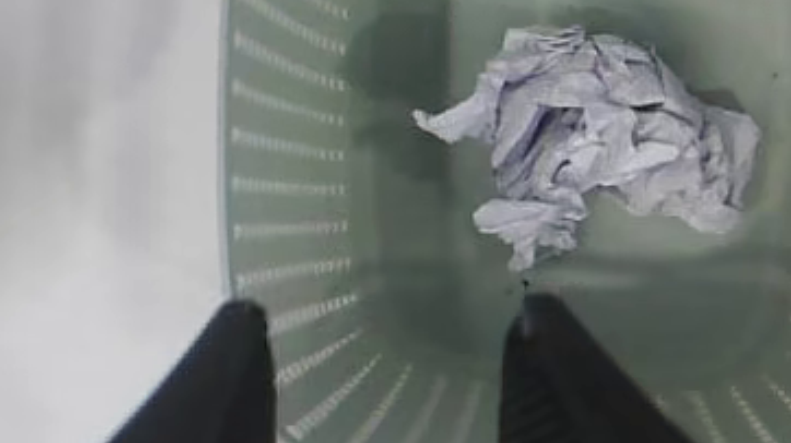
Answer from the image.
- forward gap from the jaw tips along the gripper's pointing direction to the green basket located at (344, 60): 8in
